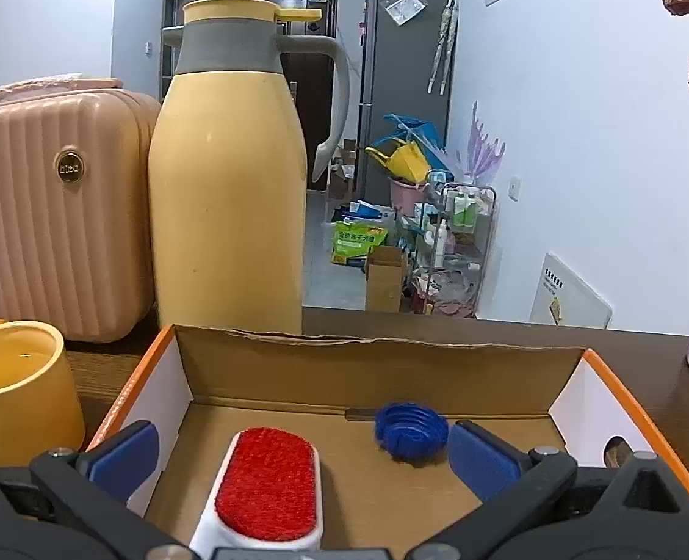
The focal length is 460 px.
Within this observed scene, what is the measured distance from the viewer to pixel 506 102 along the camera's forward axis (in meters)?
1.773

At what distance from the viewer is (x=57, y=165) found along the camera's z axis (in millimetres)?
307

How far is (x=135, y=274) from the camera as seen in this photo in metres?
0.364

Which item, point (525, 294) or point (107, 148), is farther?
point (525, 294)

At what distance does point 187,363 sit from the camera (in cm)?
31.8

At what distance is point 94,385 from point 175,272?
0.120 m

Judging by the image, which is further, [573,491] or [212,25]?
[212,25]

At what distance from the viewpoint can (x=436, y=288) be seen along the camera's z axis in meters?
2.061

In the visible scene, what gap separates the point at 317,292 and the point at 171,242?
205.9 centimetres

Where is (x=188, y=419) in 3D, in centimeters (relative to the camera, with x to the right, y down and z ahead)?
(-11.4, 10.2, 31.1)

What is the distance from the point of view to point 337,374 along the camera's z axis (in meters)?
0.326

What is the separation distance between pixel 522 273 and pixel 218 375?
1.486 metres

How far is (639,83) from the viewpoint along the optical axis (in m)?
0.883

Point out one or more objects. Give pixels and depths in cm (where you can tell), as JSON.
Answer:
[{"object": "ridged blue cap", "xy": [411, 430], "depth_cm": 29.9}, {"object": "red-faced white lint brush", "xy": [267, 485], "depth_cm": 20.1}, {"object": "tall yellow thermos", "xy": [227, 210], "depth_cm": 34.1}, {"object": "yellow mug", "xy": [2, 388]}, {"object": "peach suitcase", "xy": [20, 217], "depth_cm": 31.9}, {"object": "open cardboard box", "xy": [368, 375], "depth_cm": 32.8}]

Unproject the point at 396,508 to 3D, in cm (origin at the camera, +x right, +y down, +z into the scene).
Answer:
(3.5, 14.0, 25.7)

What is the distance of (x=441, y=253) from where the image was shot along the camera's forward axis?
1966 millimetres

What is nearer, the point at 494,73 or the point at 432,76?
the point at 494,73

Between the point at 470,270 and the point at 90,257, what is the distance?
1850 millimetres
